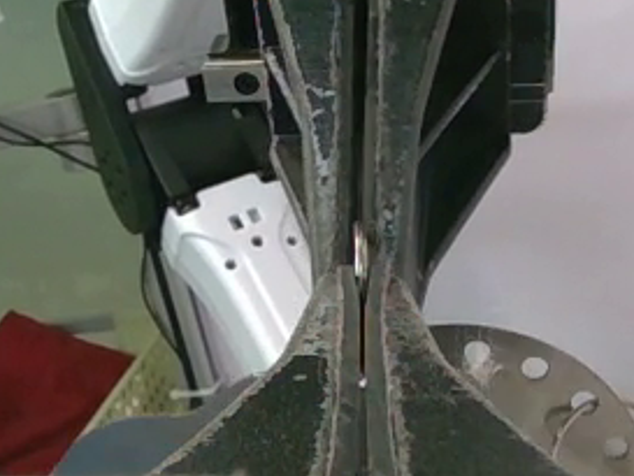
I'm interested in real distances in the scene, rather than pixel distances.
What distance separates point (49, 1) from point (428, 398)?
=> 717mm
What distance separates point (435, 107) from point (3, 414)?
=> 749mm
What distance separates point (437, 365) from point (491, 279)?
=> 660mm
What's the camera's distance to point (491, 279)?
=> 756mm
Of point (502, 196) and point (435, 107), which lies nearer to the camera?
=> Point (435, 107)
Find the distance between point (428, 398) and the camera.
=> 97mm
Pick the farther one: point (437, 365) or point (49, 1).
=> Point (49, 1)
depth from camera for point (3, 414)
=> 856mm
